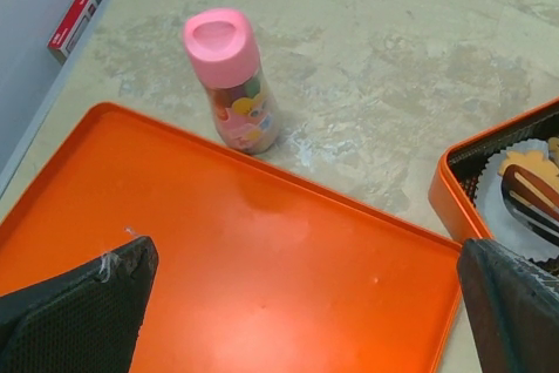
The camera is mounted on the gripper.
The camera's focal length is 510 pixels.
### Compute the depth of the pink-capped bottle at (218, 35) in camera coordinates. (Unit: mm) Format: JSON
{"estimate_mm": 296}

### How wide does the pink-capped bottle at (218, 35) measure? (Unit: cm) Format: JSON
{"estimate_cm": 3.7}

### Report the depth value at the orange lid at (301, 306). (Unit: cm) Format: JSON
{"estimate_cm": 34.6}

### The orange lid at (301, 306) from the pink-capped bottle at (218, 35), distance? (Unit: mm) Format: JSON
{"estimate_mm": 186}

